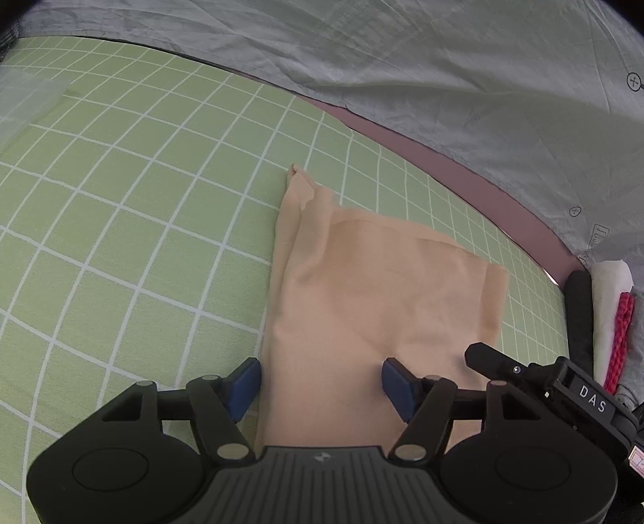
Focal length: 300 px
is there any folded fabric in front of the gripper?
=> yes, there is
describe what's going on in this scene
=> a black gripper with dark blue finger pads is positioned by a folded peach cloth lying on a green surface with white grid lines. a grey sheet with small printed symbols covers the area behind it, and a few other fabrics in black, white, pinkish red and grey sit at the right edge.
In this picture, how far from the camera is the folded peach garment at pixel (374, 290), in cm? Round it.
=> Approximately 18 cm.
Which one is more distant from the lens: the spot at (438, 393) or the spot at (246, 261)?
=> The spot at (246, 261).
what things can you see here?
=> a folded peach cloth, a green gridded surface, a grey sheet with printed symbols, some fabrics on the right and a black gripper with blue pads.
